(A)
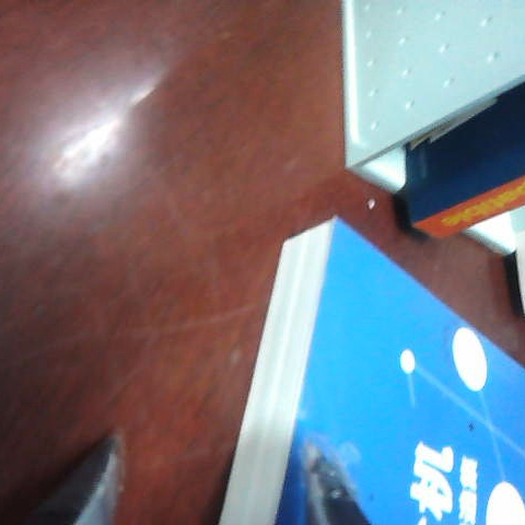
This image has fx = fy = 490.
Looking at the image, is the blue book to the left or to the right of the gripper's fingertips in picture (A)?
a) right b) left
a
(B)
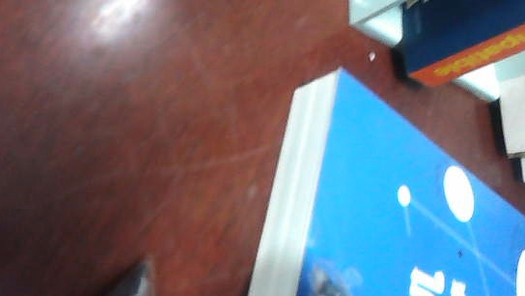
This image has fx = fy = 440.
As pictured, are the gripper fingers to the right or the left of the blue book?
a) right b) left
b
